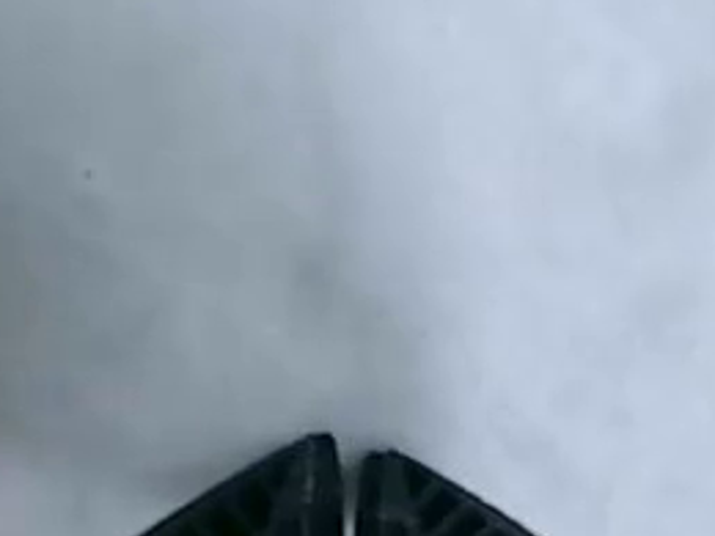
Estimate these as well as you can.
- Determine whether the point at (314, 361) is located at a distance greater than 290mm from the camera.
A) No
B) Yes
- A) No
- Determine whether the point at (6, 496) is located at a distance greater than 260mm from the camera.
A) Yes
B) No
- B) No
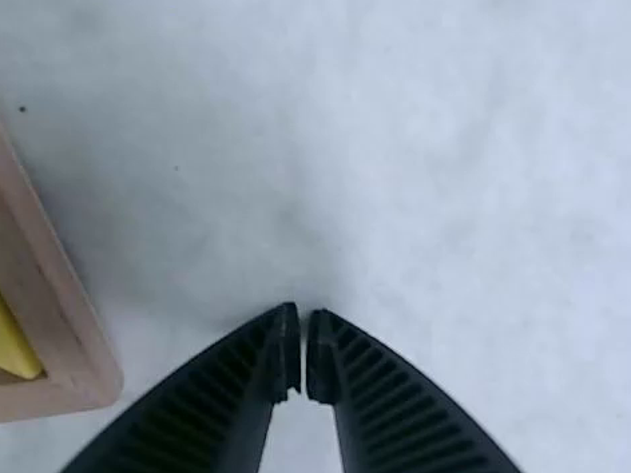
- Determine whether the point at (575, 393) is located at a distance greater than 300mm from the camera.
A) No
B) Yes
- A) No
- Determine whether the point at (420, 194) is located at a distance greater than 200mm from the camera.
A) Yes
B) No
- B) No
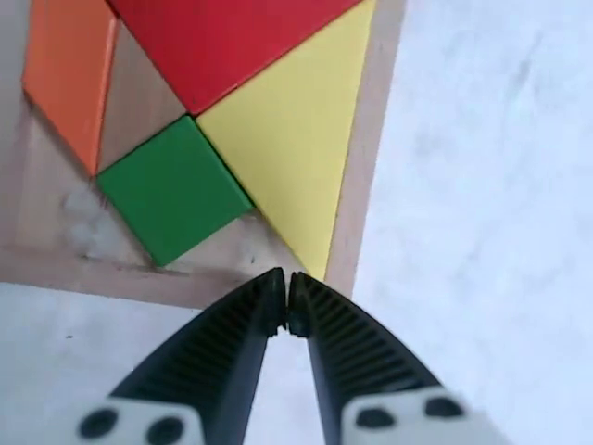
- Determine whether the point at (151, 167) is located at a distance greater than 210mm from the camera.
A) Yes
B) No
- B) No
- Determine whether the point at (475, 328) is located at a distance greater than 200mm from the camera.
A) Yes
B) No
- B) No
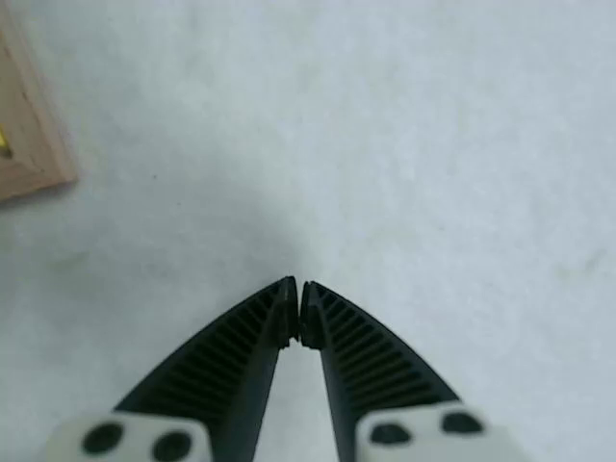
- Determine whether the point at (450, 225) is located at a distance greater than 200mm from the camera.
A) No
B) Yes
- A) No
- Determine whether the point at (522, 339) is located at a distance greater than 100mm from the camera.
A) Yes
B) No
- A) Yes
